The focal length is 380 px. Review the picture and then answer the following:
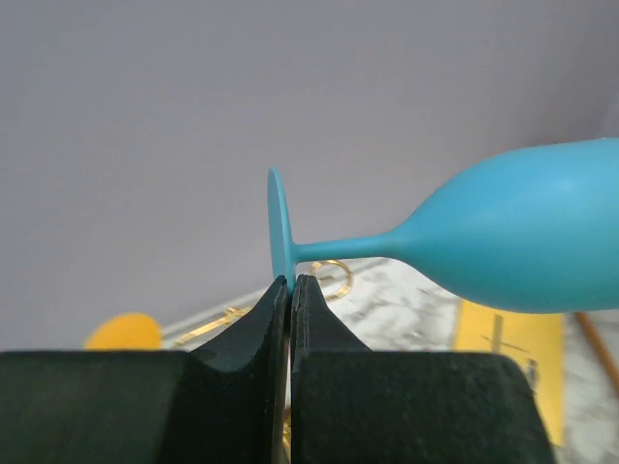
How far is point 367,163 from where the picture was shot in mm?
561

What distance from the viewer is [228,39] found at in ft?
1.19

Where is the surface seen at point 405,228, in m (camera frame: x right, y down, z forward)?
(0.041, -0.004, 0.169)

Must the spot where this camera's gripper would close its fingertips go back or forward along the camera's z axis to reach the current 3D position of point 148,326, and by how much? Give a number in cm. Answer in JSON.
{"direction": "forward", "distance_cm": 20.3}

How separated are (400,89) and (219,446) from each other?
1.670 ft

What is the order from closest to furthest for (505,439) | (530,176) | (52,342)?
(505,439), (530,176), (52,342)

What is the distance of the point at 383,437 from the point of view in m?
0.03

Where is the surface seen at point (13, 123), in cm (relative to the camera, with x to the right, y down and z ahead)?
(-26.7, -10.1, 33.4)

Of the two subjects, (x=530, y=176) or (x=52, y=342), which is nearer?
(x=530, y=176)

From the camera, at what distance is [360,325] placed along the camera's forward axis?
2.024 feet

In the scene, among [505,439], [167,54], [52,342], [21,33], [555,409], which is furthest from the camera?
[52,342]

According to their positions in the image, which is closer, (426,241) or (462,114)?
(426,241)

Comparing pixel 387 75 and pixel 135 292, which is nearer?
pixel 387 75

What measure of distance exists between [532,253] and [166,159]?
385 millimetres

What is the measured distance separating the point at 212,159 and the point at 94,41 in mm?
164

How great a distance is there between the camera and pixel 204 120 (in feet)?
1.34

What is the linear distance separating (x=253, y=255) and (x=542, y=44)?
1.712 ft

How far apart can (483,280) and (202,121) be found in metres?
0.35

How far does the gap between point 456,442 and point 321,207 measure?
56.2 cm

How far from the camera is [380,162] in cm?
57.1

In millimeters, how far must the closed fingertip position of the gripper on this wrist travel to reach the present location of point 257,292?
538

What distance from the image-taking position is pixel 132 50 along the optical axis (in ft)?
1.10

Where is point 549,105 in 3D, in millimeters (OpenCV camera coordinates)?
(406, -225, 643)

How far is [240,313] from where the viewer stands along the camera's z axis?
0.65 m

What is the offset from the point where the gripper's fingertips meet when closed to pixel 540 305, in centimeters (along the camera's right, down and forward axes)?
(10.4, 1.1, 1.0)

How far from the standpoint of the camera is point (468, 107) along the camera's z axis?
0.56 metres

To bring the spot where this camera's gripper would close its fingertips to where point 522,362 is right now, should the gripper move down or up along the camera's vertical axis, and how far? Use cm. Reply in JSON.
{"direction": "down", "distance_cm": 16.4}
